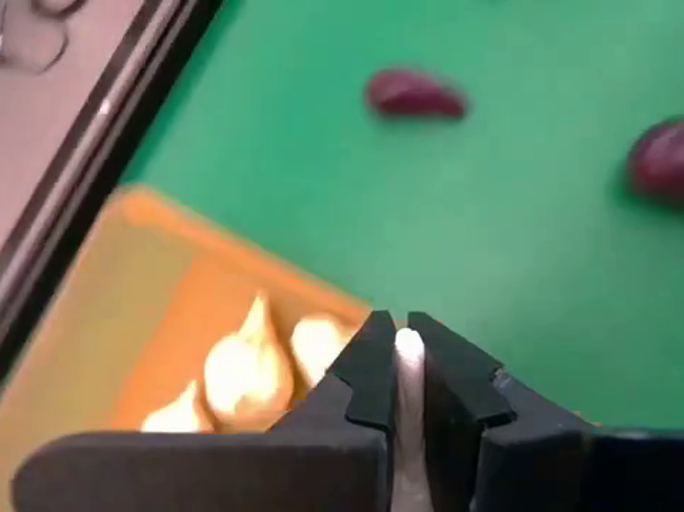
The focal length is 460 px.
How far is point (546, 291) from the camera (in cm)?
23.7
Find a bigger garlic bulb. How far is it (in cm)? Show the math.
Location: (247, 365)
Endpoints: (206, 382), (284, 354)
Span in the image = √((284 - 206)² + (382 - 354)²) = 83 px
Actual span ≈ 4.3 cm
Depth = focal length · actual span / span in the image = 460 · 4.3 / 83 = 23.8 cm
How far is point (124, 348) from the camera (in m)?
0.277
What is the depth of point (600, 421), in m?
0.219
